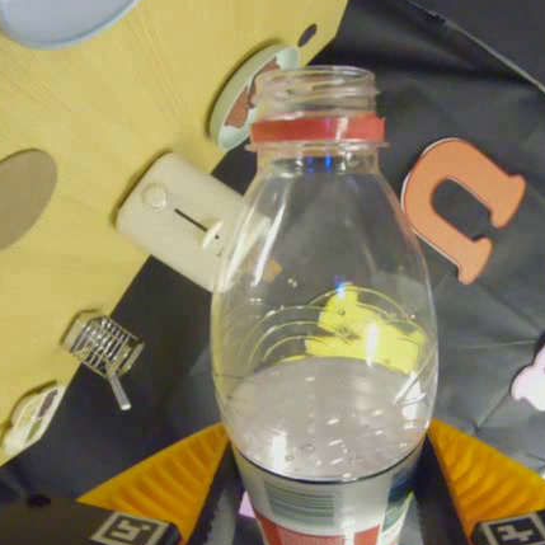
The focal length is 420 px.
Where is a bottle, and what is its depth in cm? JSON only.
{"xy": [323, 302], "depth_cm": 8.8}
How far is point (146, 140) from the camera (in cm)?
41.0
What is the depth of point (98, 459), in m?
0.75
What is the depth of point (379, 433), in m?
0.09
